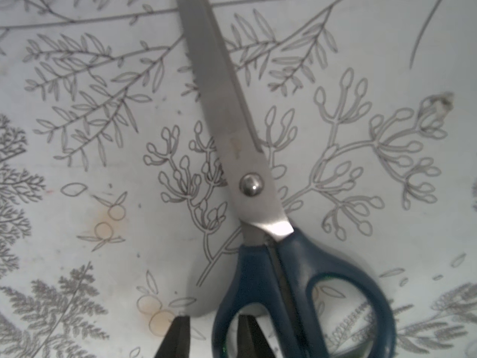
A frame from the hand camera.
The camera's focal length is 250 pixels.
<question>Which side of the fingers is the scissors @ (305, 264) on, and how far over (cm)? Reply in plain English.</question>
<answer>Lining my fingers up with the scissors @ (305, 264) takes a sideways move of 3.1 cm right.</answer>
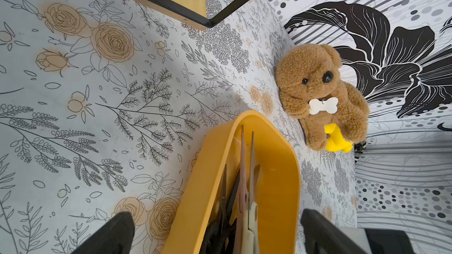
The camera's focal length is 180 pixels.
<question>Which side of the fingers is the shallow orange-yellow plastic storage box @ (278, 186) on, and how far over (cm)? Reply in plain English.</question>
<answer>Lining my fingers up with the shallow orange-yellow plastic storage box @ (278, 186) takes a sideways move of 10.2 cm right.</answer>
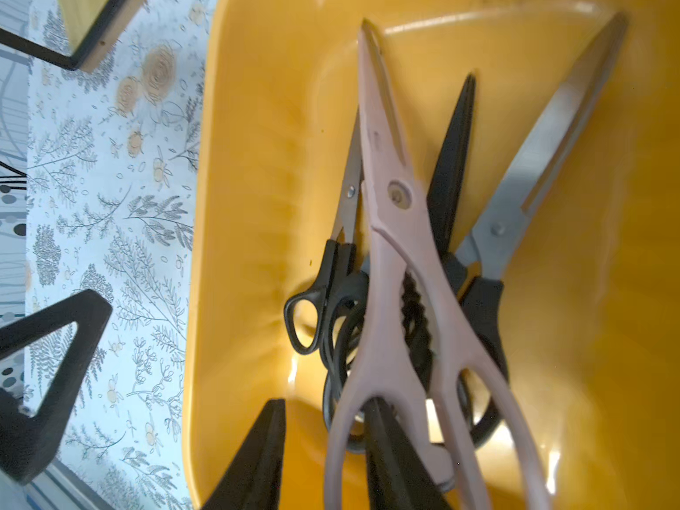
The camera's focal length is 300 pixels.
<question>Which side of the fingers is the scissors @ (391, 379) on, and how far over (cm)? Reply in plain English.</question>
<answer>Lining my fingers up with the scissors @ (391, 379) takes a sideways move of 1.9 cm right.</answer>
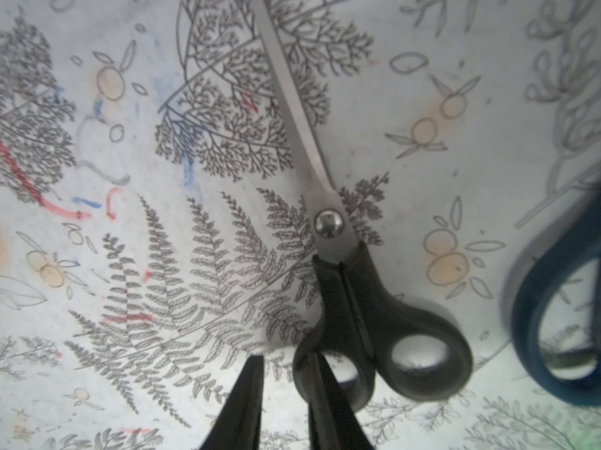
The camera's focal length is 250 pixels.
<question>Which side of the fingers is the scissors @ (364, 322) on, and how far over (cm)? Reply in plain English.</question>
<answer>Lining my fingers up with the scissors @ (364, 322) takes a sideways move of 2.8 cm right.</answer>
